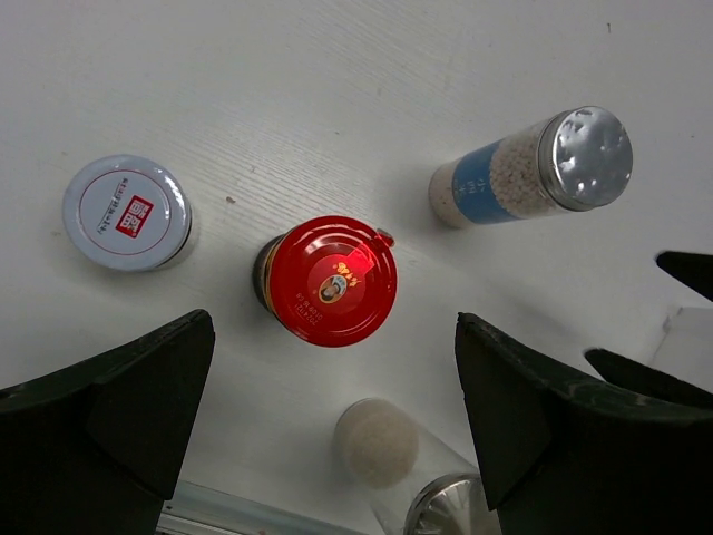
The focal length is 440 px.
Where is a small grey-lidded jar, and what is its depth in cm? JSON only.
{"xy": [568, 164], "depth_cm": 23.6}
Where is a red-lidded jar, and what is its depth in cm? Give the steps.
Position in the image: (325, 275)
Endpoints: (324, 216), (324, 346)
Apparent span = 346 - 216 = 130 px
Physical span: about 6.3 cm
Depth = focal length * physical span / apparent span = 440 * 6.3 / 130 = 21.3 cm
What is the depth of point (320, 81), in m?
0.348
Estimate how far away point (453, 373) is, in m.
0.384
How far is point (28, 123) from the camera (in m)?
0.293
